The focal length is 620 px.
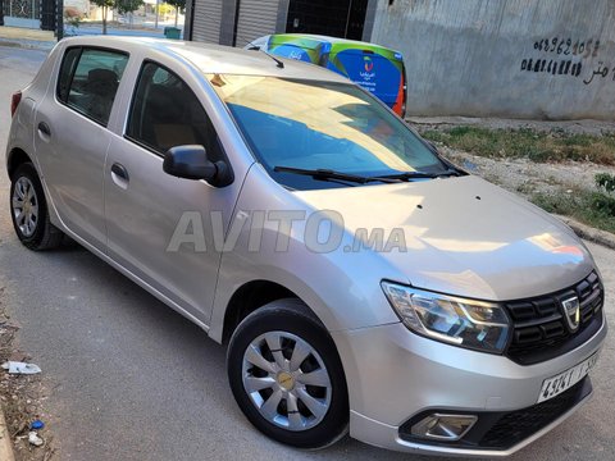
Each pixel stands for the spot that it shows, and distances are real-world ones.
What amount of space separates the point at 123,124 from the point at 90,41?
106 cm

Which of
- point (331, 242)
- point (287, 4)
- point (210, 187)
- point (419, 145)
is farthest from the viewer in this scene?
point (287, 4)

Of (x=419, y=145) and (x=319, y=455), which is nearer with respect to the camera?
(x=319, y=455)

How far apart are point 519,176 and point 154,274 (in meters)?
7.62

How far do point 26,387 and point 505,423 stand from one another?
2316mm

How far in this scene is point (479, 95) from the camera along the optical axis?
16863 mm

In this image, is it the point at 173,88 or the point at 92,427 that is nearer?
the point at 92,427

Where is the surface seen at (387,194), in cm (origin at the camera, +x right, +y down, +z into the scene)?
(39, -18, 305)

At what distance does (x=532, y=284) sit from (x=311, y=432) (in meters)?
1.14

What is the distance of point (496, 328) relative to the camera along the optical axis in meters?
2.43

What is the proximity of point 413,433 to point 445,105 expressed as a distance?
1475cm

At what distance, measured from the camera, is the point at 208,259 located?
3.09 metres

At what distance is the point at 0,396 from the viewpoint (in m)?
2.90

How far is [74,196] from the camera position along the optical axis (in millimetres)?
4069

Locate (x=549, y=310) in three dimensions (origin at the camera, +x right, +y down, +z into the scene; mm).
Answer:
(999, 332, 2598)

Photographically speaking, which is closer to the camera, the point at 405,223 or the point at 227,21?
the point at 405,223

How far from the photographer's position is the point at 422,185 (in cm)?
331

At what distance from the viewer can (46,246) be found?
4.70 meters

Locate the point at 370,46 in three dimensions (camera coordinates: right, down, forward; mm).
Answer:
(912, -2651, 8952)

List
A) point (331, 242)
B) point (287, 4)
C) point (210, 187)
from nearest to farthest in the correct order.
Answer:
point (331, 242) → point (210, 187) → point (287, 4)

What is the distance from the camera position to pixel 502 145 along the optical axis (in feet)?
39.8

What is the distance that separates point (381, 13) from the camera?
14680 millimetres

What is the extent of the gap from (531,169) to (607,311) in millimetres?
5909
